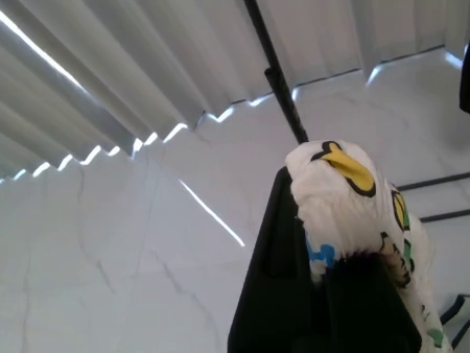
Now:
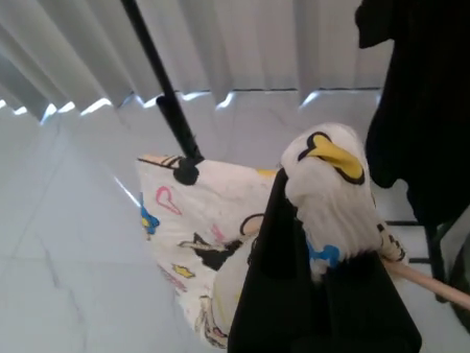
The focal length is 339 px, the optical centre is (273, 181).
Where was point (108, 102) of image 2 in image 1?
[184, 126]
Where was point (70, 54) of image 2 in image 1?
[149, 88]
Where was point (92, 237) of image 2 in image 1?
[201, 245]
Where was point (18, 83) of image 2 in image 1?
[110, 126]
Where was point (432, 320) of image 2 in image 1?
out of view
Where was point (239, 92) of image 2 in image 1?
[303, 86]
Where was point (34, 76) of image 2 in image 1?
[122, 116]
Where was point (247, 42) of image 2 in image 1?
[303, 34]
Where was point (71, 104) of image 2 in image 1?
[154, 135]
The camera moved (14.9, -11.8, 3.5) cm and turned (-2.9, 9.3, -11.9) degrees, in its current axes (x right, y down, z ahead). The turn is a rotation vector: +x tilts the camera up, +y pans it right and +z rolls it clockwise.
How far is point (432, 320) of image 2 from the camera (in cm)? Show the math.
Match in image 1: out of view, so can't triangulate
Depth by eye ≈ 109.2 cm
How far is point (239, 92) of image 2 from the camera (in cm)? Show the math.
Match in image 1: (303, 86)
Lens distortion: small
Corrected for the turn = (303, 86) rotated by (2.9, -9.3, 11.9) degrees = (269, 71)
Shift in x = 269 - 239 = 30 px
Pixels from centre = 269 - 273 = -4 px
Depth = (focal length × move right - pixels from centre × move ahead) / shift = (339 × 14.9 - (-4) × 3.5) / 30 = (5051.1 - (-14)) / 30 = 5065.1 / 30 = 168.8 cm
